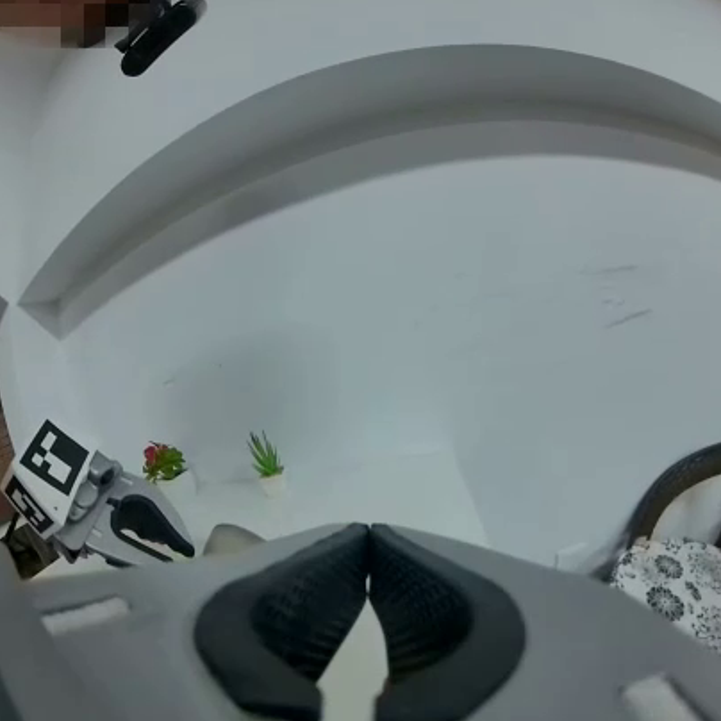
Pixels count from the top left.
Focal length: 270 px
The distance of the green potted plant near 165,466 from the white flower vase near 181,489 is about 7 cm.
